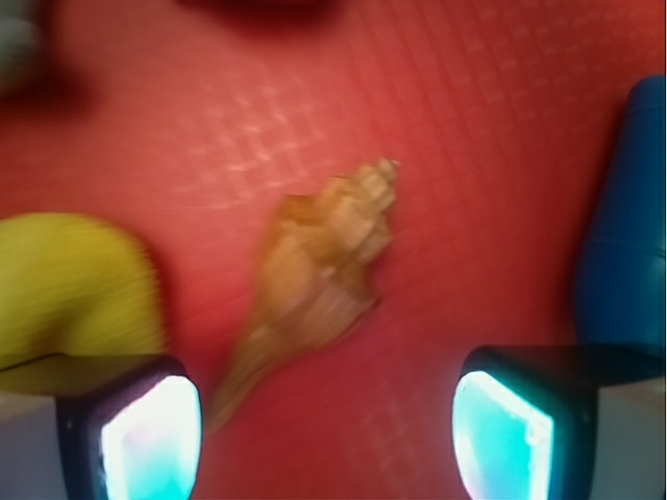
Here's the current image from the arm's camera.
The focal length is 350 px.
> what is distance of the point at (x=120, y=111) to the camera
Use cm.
9.4 cm
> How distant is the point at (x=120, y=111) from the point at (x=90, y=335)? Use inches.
2.4 in
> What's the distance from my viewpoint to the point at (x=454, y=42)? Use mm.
96 mm
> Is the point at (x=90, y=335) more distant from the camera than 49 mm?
yes
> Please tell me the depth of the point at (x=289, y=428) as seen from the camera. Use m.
0.105 m
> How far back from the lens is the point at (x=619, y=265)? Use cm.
8.4 cm
